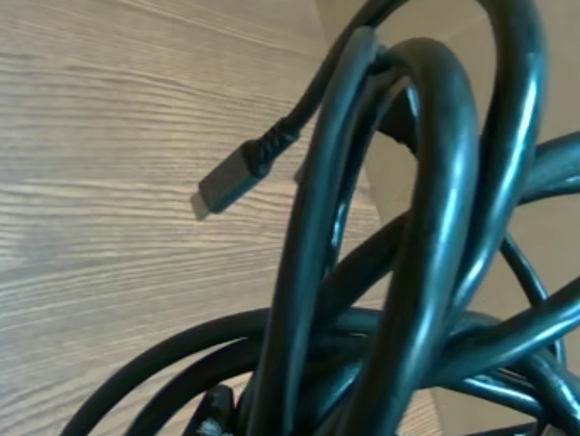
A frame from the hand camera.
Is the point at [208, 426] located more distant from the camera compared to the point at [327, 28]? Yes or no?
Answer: No.
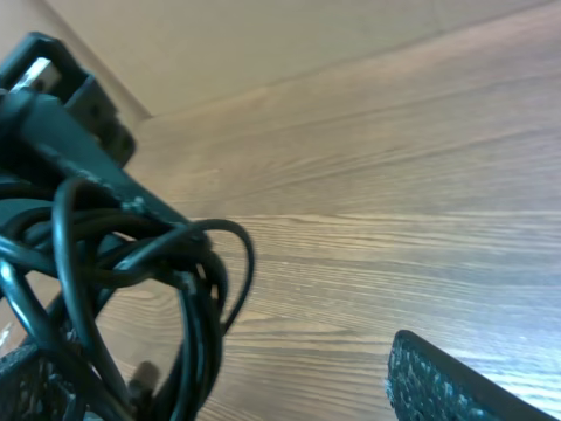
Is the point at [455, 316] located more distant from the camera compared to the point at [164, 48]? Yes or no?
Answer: No.
